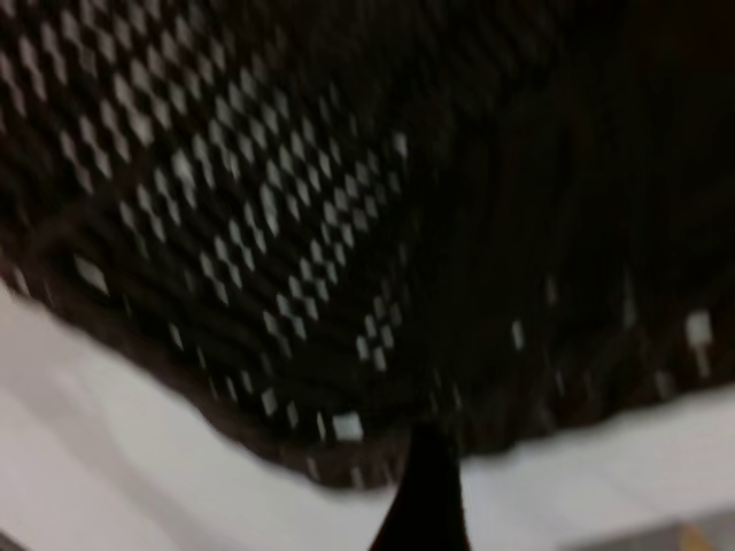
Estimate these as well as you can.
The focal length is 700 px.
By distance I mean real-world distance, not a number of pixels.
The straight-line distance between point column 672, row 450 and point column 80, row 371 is 34 cm.
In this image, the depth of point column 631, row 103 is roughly 19 cm.
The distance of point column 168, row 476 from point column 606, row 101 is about 41 cm.
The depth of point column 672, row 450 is 27 cm.
